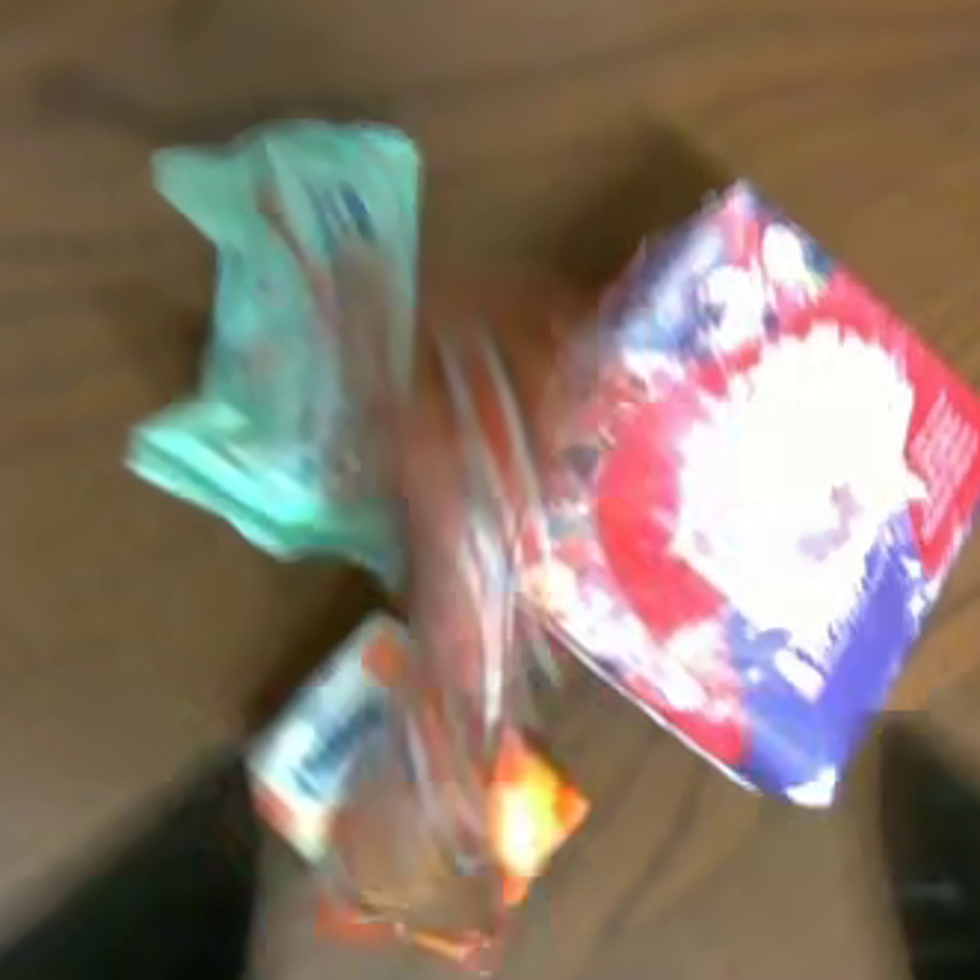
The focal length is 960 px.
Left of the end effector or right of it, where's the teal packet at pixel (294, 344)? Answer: Left, as far as I can tell.
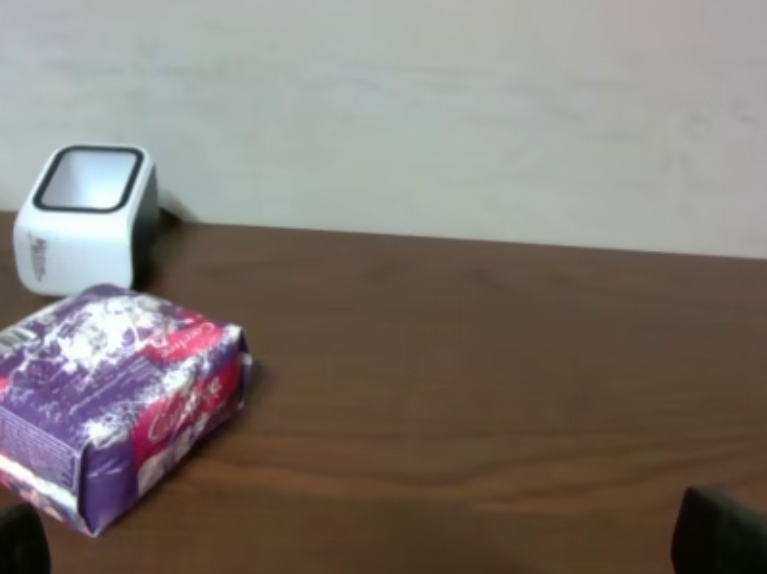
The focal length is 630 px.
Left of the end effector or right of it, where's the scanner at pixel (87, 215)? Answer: Left, as far as I can tell.
